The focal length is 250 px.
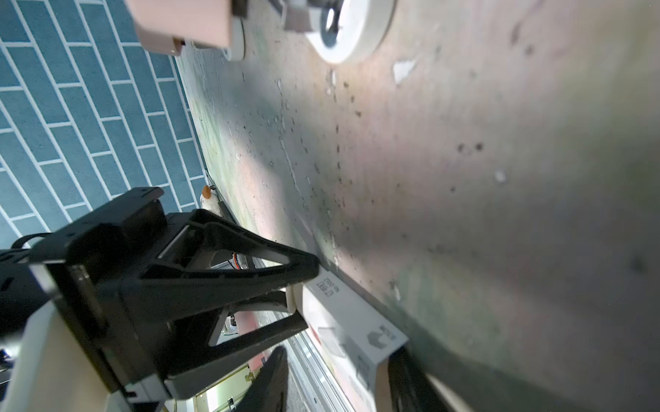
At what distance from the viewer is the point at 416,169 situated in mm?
63

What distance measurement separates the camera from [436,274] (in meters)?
0.067

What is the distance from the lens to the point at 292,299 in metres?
0.137

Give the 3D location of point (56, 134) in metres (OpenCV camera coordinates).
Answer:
(-0.544, -0.134, 0.516)

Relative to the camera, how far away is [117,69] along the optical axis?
53.4 cm

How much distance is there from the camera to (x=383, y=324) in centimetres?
9.2

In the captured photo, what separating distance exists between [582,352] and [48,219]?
0.821m

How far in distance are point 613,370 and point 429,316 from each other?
3.9 cm

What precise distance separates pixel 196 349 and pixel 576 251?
0.145 meters

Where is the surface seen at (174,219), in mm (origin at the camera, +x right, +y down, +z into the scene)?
(-83, 7, 136)

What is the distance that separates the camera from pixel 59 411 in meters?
0.081

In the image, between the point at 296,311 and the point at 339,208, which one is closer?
the point at 339,208

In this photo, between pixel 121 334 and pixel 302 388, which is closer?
pixel 121 334

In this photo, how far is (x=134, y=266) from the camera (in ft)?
0.328

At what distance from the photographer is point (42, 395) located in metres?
0.077

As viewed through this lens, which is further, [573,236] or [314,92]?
[314,92]

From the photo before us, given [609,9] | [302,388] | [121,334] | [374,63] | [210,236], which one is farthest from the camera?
[302,388]

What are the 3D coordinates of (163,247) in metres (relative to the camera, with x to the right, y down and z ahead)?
(-0.074, 0.017, 0.112)

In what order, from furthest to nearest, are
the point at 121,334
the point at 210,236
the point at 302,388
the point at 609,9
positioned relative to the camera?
the point at 302,388, the point at 210,236, the point at 121,334, the point at 609,9

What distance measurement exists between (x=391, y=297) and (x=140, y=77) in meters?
0.698

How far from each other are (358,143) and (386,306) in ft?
0.185

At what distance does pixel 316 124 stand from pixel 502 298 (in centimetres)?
8.0

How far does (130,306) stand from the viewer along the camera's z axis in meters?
0.091
